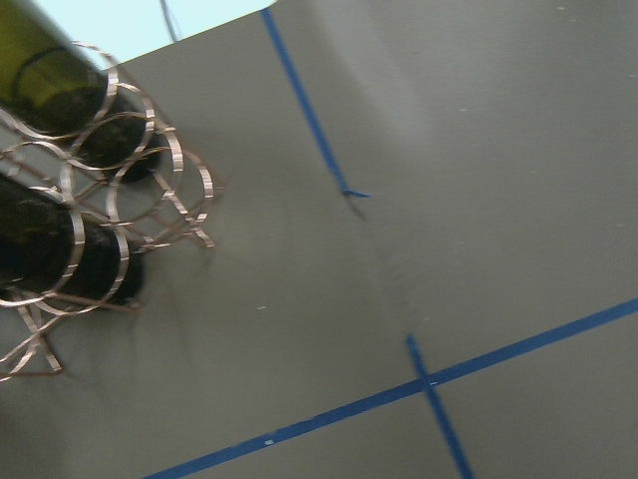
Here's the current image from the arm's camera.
Report the depth value at pixel (156, 420). Roughly is fine.
0.39 m
Please report the distance between the lens and pixel (281, 126). Roughly is fine.
0.45 m
Give the depth of pixel (535, 270) relative to the camera. Roughly is fine.
0.39 m
Please give distance of pixel (163, 282) from pixel (535, 270). Roughly is fine.
0.32 m
How far from the camera would you say pixel (380, 374) is? Roughly is fine.
0.38 m
I need to know if pixel (519, 144) is closer than 0.9 m to the camera.
yes
